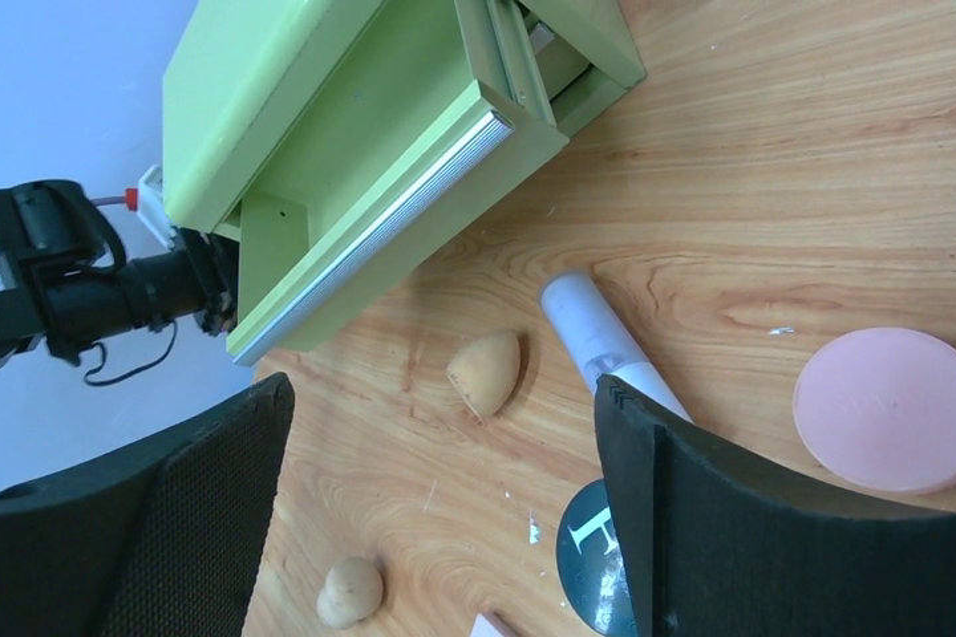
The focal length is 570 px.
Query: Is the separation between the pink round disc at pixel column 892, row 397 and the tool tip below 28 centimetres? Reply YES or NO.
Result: YES
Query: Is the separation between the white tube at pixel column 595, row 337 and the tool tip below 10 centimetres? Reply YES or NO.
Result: NO
